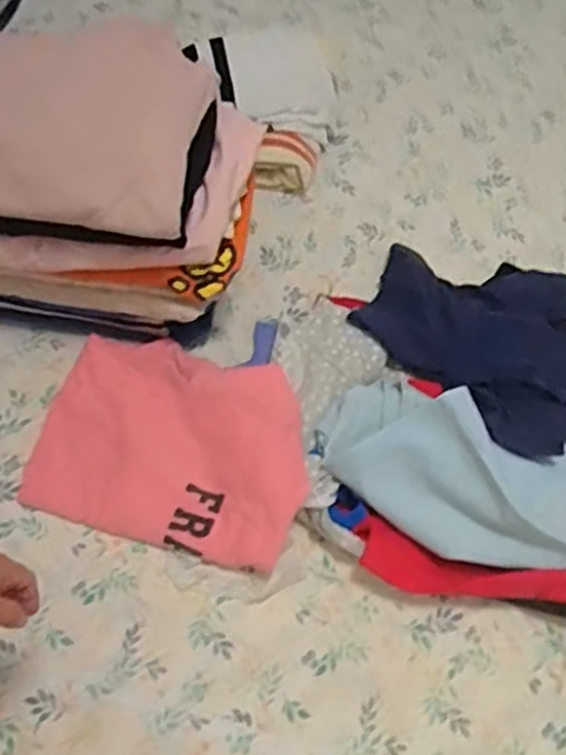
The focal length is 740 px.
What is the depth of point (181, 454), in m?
0.95
